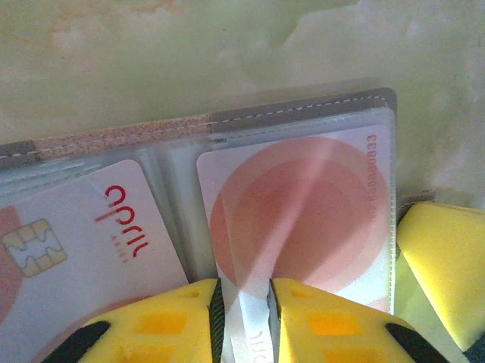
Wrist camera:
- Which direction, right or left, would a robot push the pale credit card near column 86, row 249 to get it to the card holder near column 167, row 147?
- right
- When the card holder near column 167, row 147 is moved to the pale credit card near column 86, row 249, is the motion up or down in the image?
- down
